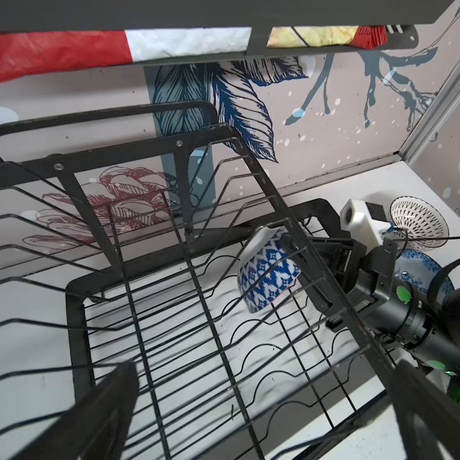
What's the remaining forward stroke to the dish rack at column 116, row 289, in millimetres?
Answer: Close to 236 mm.
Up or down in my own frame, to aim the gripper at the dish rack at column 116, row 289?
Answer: The gripper should go down.
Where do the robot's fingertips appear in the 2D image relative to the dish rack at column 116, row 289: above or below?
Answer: In the 2D image, the robot's fingertips are below the dish rack at column 116, row 289.
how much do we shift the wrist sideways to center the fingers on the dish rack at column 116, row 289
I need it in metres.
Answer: Just about 0.207 m left.
